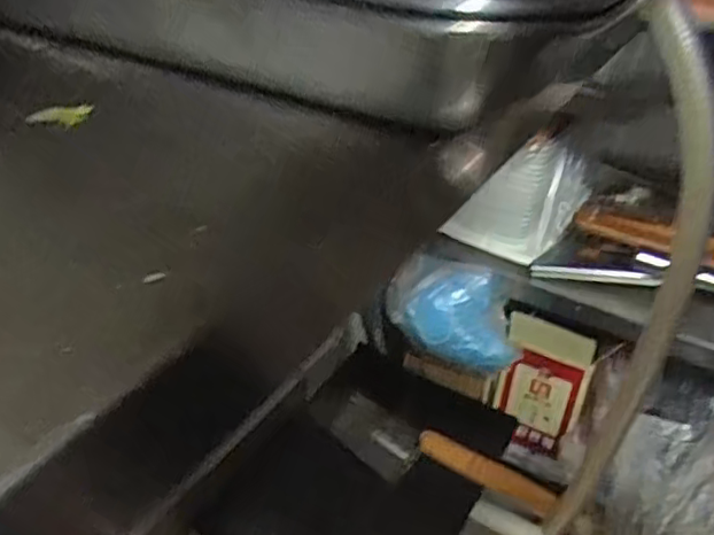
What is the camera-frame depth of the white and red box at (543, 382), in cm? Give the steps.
Edge pixels: (558, 325), (520, 444)
Actual size across the view: about 20.8 cm
Apparent size = sqrt((558 - 520)^2 + (444 - 325)^2) = 125 px
Focal length: about 700 px
Depth = focal length * actual size / apparent size = 700 * 20.8 / 125 = 116.5 cm
